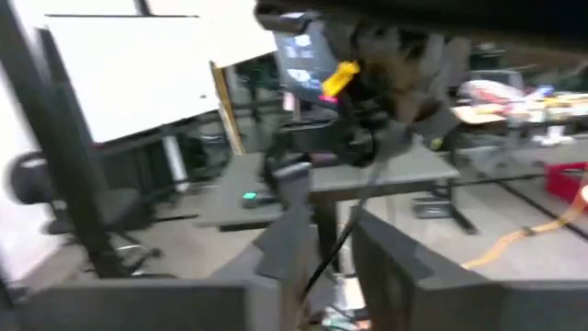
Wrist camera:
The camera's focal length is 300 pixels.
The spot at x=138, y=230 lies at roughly 8.7 ft from the camera.
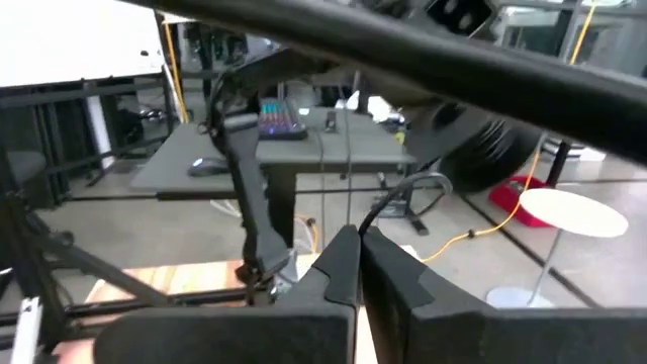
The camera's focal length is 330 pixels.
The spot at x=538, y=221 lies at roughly 8.3 ft from the camera.
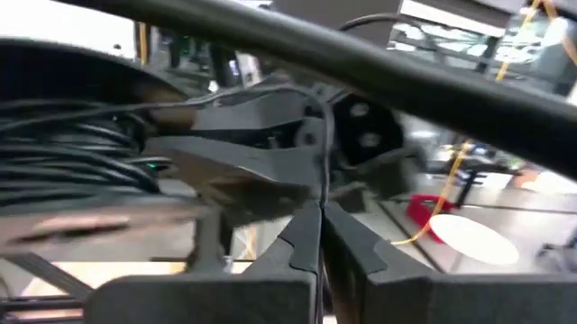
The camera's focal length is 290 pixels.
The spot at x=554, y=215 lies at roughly 12.1 ft from the camera.
